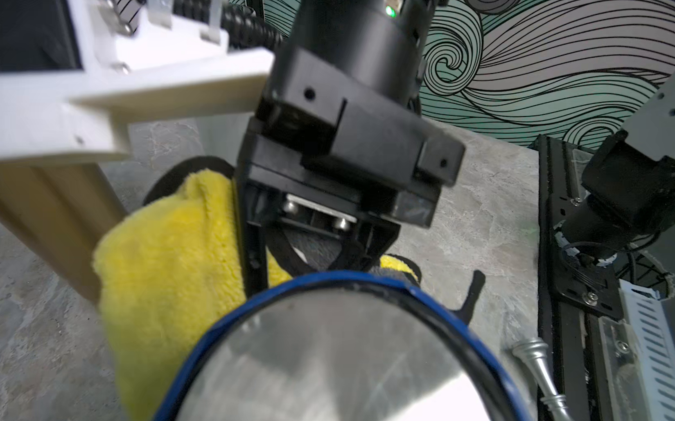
What distance is the spot at pixel <538, 61> from the camera at, in cm?
Answer:
53.5 centimeters.
What's the distance from my viewpoint to the spot at pixel <636, 357>, in cm?
Answer:
27.2 centimeters.
What's the straight distance from the spot at pixel <404, 118> over to the spot at pixel <636, 357>, in cm?
Answer:
38.3 centimeters.
Distance of the spot at pixel <404, 118> from camera < 4.5 centimeters? True or false?
Answer:
False.
